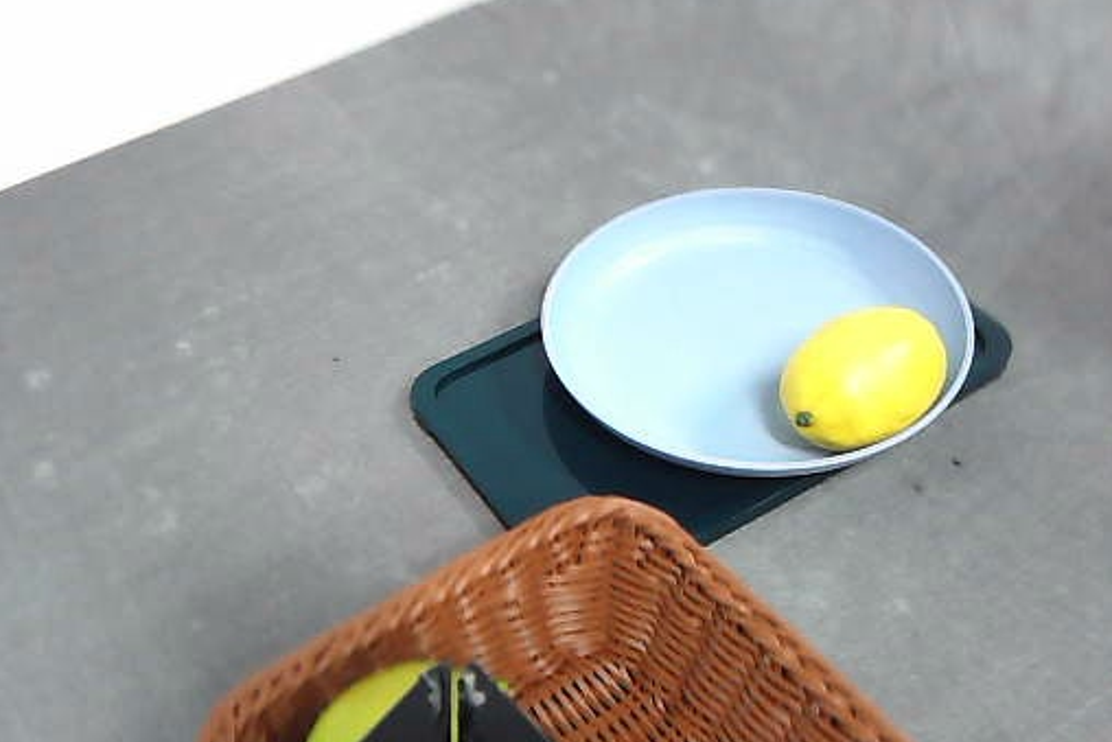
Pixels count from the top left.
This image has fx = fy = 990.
What gripper opening do I need for the lemon @ column 863, row 377 in centimetres? Digits only.
7
Tell me which of the plate and the basket sits nearer to the lens.
basket
